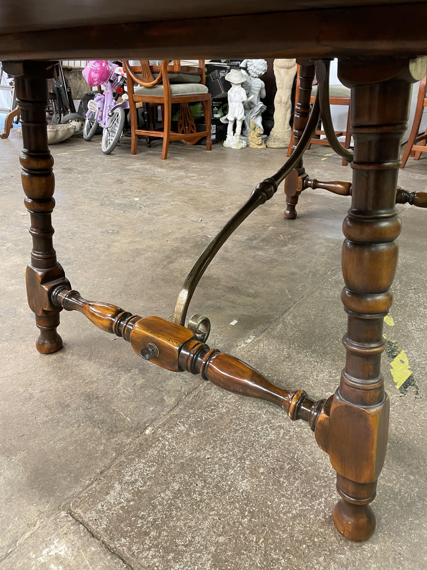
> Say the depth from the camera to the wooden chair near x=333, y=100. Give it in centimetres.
About 494 cm.
